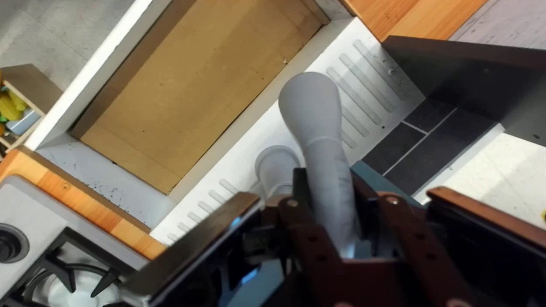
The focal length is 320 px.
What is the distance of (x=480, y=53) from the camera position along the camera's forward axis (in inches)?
7.59

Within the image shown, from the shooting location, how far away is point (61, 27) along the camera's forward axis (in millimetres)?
808

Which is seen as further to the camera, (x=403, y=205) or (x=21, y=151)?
(x=21, y=151)

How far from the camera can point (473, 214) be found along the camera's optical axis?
11.0 centimetres

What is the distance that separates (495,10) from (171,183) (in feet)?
1.338

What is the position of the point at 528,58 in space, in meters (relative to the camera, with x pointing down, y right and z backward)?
(-0.049, 0.130, -0.164)

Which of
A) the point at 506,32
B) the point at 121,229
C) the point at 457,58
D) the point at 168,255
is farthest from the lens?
the point at 121,229

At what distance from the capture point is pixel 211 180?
0.342m

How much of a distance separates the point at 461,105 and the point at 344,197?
20.1cm

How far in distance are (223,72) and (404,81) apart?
0.689 ft

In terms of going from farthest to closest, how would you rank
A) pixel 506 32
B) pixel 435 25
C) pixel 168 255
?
1. pixel 435 25
2. pixel 506 32
3. pixel 168 255

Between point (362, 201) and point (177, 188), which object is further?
point (177, 188)

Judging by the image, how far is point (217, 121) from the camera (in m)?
0.416

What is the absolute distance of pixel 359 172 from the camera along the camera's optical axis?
0.265 m

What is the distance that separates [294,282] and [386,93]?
0.279 meters

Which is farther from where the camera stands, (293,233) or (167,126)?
(167,126)

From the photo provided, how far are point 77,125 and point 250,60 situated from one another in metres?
0.229

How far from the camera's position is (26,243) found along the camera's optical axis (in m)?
0.335

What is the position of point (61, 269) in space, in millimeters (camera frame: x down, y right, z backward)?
(122, -222, -334)

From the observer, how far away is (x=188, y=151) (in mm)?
425

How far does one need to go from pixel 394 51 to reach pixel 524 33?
0.307 feet

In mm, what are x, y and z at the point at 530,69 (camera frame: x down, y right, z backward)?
(-42, 129, -161)

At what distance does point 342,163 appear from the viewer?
0.147m
